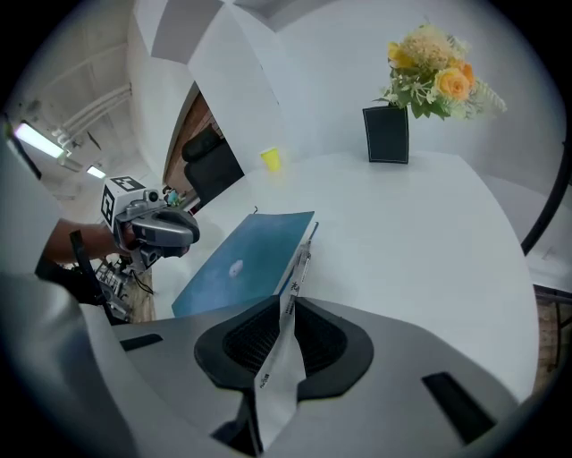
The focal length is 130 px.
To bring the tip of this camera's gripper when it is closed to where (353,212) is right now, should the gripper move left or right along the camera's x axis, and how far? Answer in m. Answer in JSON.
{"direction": "right", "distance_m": 0.099}

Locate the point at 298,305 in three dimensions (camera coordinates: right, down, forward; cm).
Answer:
(0.8, 5.7, 9.4)

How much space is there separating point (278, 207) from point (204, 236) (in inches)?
7.85

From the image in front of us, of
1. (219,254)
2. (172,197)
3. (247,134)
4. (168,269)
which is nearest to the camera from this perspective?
(219,254)

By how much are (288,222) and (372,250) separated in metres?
0.11

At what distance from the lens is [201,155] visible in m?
0.80

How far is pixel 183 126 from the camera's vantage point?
968 millimetres

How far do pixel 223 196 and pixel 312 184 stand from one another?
1.217 ft

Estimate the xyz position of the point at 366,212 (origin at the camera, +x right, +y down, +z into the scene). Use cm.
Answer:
(10.8, -2.4, 16.8)

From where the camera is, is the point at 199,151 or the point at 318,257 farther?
the point at 199,151

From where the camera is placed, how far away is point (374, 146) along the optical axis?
232mm

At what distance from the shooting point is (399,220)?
0.453 feet

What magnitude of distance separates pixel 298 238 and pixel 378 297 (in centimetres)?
10.1

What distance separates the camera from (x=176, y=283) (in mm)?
210

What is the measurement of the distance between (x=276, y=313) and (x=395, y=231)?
15.2 centimetres

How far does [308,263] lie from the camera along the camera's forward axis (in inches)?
5.70

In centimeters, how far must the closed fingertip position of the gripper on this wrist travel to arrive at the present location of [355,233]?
11.1

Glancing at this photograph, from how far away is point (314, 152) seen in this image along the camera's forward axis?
451mm

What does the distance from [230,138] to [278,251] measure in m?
0.72

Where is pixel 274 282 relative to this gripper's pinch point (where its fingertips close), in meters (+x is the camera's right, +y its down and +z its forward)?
(-0.006, 0.000, 0.022)

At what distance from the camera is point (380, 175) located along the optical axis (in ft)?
0.72

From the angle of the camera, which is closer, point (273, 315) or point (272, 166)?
point (273, 315)

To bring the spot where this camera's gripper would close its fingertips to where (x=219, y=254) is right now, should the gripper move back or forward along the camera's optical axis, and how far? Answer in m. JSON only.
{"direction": "forward", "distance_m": 0.097}

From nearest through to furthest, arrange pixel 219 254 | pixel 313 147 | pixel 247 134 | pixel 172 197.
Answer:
1. pixel 219 254
2. pixel 313 147
3. pixel 247 134
4. pixel 172 197

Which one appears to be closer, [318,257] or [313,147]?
[318,257]

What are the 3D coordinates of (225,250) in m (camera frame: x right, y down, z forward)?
(-0.101, 0.033, 0.206)

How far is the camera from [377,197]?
0.18 m
